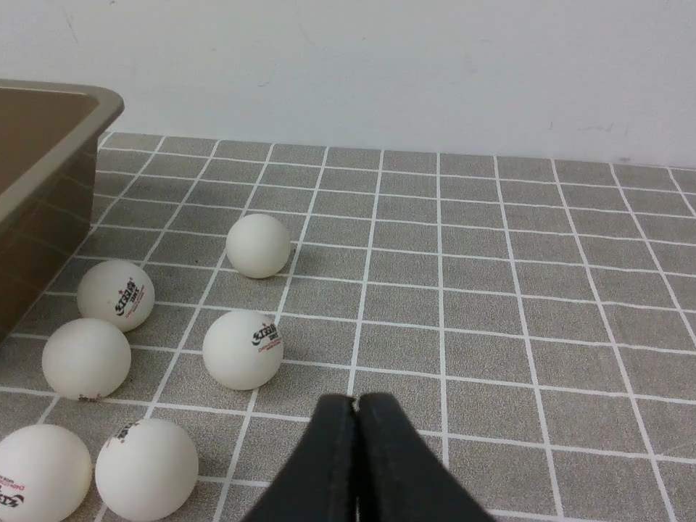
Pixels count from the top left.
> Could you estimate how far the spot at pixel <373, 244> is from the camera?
I'd say 45.8 cm.
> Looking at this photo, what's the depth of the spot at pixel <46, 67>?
Around 57.0 cm.
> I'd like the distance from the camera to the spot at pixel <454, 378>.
Depth: 35.3 cm.
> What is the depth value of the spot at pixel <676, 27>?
Maybe 51.6 cm.
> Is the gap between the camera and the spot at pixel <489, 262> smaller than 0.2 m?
No.
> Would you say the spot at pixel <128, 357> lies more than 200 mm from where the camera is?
Yes.
